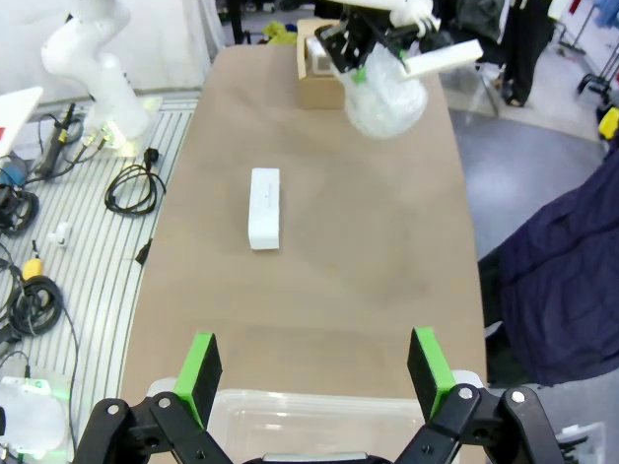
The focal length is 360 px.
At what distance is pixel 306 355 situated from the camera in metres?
0.531

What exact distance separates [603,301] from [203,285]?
2.154 feet

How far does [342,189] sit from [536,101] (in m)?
2.441

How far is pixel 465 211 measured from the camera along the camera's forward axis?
0.658 m

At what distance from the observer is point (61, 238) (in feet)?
2.391

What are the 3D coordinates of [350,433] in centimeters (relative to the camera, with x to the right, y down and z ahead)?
(6.1, 29.8, 47.2)

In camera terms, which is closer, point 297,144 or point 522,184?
point 297,144

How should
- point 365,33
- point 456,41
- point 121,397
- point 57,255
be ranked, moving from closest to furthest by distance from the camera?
point 365,33, point 121,397, point 57,255, point 456,41

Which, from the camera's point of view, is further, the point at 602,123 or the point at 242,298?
the point at 602,123

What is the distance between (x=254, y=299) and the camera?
572 mm

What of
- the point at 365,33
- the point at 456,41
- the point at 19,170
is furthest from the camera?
the point at 456,41

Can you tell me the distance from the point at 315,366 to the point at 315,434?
0.347 ft

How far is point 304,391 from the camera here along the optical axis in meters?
0.504

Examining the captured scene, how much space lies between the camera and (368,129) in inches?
16.60

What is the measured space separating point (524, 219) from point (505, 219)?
137 mm

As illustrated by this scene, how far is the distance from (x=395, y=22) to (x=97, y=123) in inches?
34.41

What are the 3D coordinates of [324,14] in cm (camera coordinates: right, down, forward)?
(9.0, -128.4, 185.2)

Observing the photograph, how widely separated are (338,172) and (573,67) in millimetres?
3473

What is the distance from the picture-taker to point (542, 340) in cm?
55.4

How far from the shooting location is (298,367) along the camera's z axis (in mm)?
521

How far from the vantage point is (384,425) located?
0.478m

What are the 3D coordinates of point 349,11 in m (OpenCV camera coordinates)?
(0.036, -0.201, 0.284)

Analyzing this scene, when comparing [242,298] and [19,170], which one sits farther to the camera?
[19,170]
